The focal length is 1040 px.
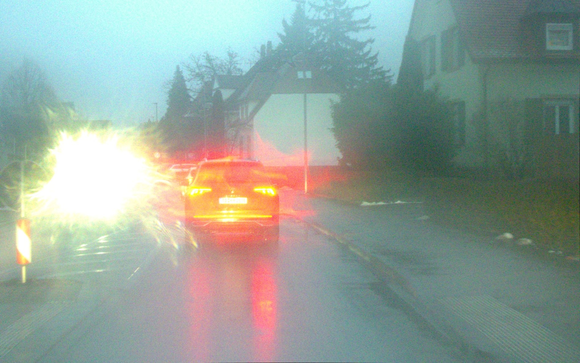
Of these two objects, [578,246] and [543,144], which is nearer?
[578,246]

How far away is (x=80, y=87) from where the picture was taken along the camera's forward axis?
39.2ft

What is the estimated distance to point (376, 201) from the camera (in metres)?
34.0

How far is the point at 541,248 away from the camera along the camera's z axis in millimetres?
16564

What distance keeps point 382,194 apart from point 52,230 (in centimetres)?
2312

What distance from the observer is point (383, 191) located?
3431cm

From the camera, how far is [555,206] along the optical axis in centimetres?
1564

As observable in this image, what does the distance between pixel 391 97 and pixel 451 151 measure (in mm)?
2670

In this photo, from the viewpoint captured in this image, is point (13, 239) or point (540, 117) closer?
point (13, 239)

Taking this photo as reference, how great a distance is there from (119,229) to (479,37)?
27.0 meters

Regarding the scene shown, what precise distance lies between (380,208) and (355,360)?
2580cm

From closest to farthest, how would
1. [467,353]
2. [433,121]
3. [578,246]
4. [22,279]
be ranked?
[467,353], [22,279], [578,246], [433,121]

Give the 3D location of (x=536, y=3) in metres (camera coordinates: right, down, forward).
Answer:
(9.19, -6.43, 38.37)

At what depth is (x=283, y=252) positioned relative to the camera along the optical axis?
18704mm

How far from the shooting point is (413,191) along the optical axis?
3454 cm

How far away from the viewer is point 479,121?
37.3 meters

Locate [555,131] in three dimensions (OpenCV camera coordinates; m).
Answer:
(8.88, -1.54, 34.45)

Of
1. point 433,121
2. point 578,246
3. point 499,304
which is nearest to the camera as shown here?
point 499,304

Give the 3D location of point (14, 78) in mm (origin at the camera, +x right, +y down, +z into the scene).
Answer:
(-3119, -1120, 11788)

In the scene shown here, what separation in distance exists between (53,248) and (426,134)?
23088mm

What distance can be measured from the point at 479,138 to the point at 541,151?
357 centimetres

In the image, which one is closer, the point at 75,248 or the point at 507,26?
the point at 75,248

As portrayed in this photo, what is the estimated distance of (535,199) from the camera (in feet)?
55.2
